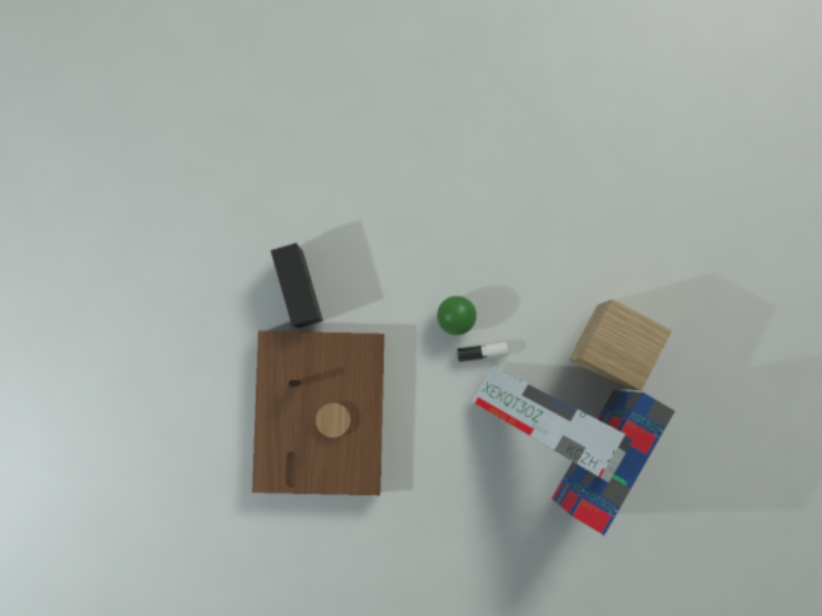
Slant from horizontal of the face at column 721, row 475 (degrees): 0 deg
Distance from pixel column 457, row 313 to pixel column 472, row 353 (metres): 0.048 m
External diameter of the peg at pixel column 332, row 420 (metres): 0.033 m
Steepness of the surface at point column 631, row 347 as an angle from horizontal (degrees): 0 deg
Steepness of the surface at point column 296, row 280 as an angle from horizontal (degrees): 0 deg
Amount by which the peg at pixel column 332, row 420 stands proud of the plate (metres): 0.008 m
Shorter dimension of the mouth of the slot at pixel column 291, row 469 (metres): 0.010 m
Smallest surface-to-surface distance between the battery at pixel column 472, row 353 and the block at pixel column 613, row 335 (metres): 0.062 m
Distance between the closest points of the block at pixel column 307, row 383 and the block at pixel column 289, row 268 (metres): 0.004 m
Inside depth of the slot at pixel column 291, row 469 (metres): 0.005 m
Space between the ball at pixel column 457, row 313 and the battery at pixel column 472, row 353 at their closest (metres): 0.014 m
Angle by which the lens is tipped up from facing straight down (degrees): 5 deg
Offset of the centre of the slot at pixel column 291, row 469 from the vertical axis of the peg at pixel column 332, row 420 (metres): 0.063 m
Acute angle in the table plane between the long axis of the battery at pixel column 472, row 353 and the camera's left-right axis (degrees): 7 deg
